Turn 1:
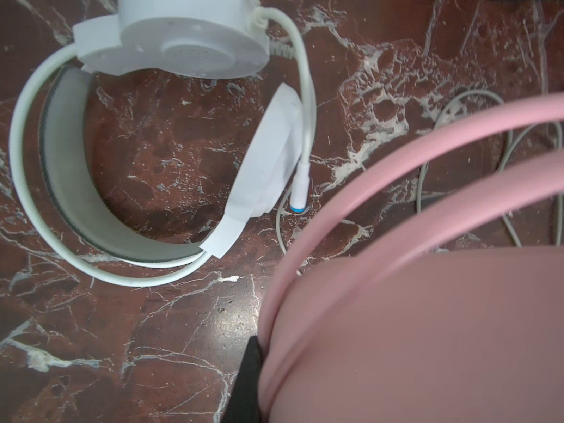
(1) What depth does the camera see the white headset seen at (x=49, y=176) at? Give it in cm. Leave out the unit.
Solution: 16.5
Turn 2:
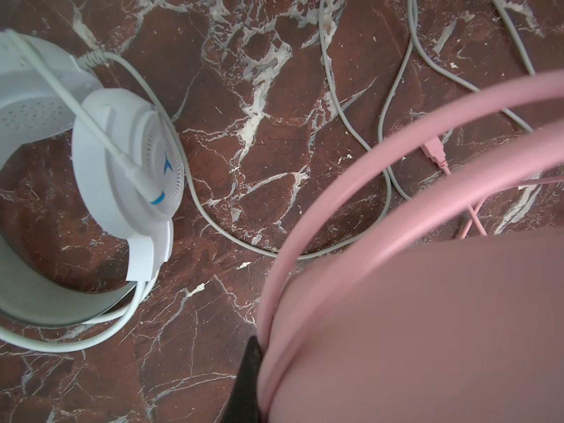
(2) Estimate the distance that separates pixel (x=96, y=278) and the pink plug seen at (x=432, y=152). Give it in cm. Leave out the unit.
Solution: 35.4
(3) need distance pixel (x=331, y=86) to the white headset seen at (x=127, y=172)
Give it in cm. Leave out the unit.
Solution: 19.2
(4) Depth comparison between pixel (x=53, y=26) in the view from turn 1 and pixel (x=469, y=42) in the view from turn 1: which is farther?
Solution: pixel (x=469, y=42) in the view from turn 1
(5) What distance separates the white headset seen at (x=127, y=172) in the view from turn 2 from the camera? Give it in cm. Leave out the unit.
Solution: 11.9
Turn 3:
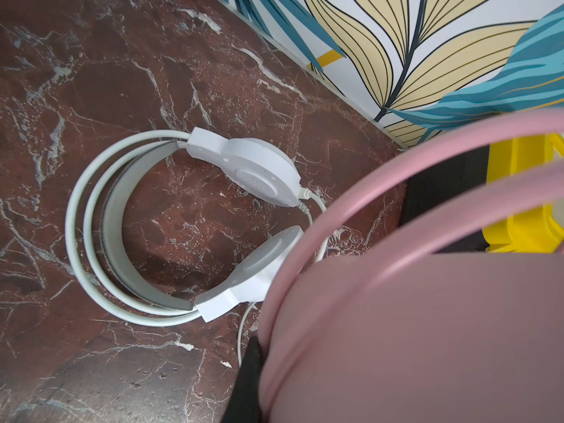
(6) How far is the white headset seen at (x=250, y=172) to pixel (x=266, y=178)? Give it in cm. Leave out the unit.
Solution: 1.8
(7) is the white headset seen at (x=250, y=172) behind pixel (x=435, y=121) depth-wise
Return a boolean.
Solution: false
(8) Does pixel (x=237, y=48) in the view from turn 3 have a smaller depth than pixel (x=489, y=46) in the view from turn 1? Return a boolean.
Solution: false
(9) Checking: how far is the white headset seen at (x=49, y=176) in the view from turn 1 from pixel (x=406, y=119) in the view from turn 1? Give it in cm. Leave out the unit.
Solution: 32.3
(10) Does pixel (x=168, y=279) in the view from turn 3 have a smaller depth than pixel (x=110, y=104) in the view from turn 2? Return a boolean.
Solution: false
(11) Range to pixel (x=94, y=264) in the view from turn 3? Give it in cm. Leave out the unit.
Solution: 22.1
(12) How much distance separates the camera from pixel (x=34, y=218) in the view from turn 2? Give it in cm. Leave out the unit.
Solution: 21.2
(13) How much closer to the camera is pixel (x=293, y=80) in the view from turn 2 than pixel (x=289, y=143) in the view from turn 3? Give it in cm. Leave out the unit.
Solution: 12.5
